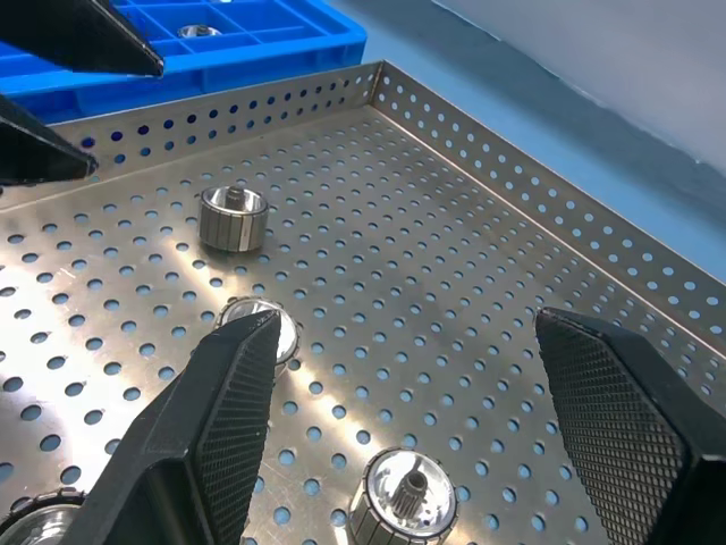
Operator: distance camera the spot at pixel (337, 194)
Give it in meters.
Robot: 0.319 meters
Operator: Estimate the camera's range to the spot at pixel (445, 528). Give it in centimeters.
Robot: 15.6 centimeters
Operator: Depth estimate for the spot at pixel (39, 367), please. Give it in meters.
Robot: 0.187 meters
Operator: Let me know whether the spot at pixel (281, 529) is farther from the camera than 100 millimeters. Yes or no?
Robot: yes
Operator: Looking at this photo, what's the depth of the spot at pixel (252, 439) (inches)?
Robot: 3.1 inches
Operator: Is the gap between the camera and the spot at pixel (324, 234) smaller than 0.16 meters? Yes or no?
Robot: no
